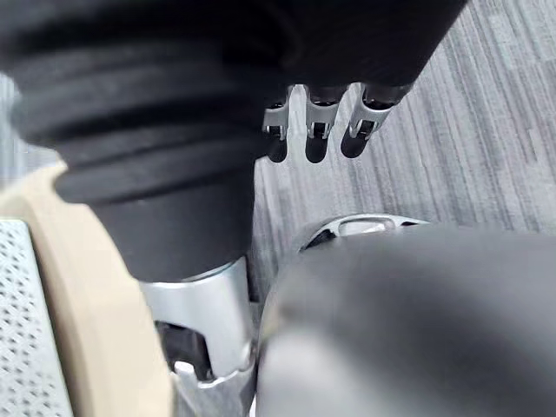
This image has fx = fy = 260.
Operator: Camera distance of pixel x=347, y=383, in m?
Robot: 0.073 metres
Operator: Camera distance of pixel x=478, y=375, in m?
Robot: 0.063 metres
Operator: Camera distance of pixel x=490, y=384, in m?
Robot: 0.061 metres
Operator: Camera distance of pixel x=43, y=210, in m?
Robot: 0.337 metres
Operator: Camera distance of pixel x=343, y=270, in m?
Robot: 0.114 metres
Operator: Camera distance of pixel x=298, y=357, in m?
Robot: 0.081 metres
